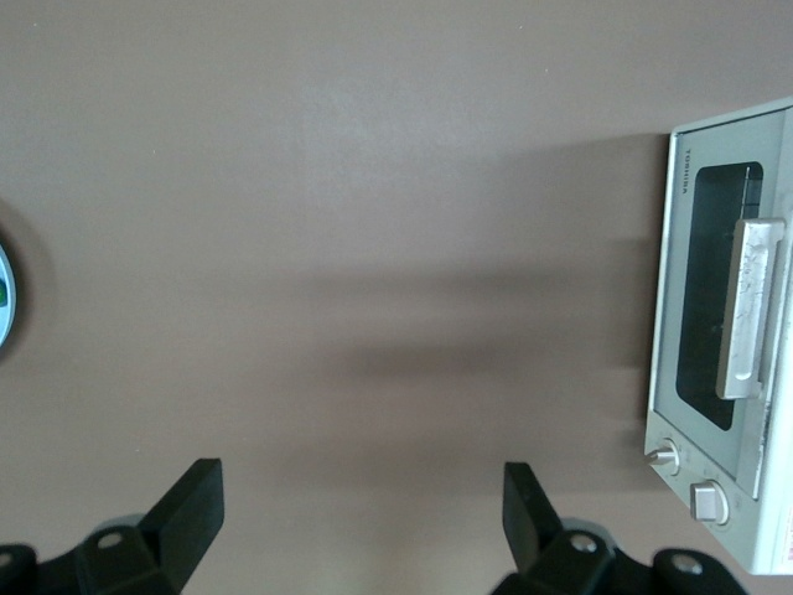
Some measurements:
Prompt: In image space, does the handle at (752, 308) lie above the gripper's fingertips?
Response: yes

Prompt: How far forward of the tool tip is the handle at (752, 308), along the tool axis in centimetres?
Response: approx. 19.0 cm

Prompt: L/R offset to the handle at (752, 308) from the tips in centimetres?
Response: right 26.0 cm

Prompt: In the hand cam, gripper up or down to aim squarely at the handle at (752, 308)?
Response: up

